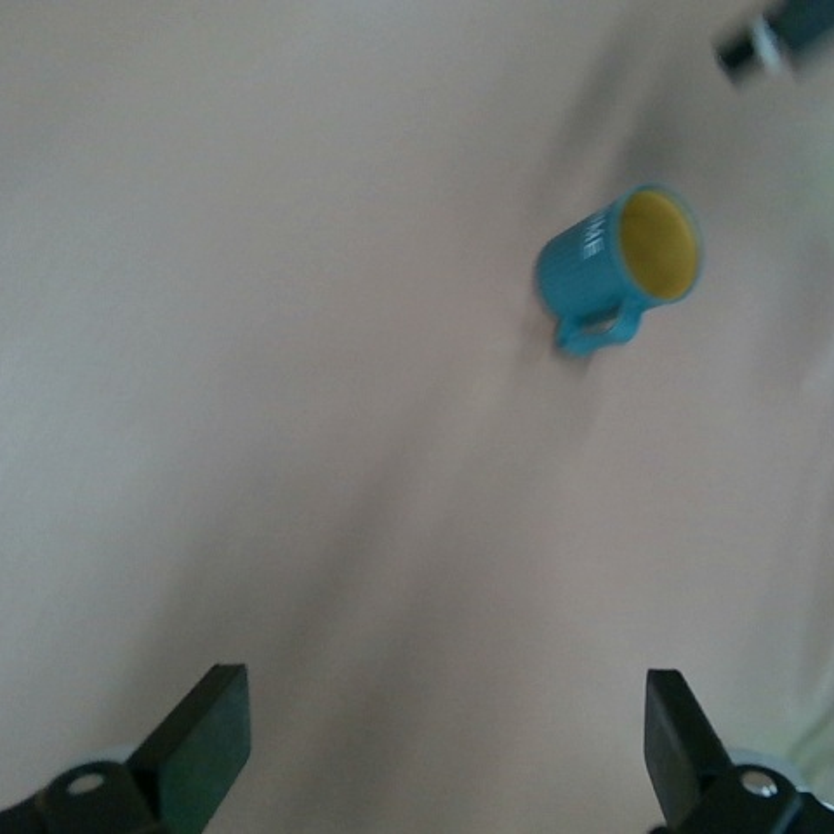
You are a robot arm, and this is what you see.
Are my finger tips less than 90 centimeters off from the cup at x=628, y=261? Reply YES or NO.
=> YES.
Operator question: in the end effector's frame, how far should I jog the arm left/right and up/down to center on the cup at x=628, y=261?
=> Right: 10.6 centimeters; up: 15.0 centimeters.
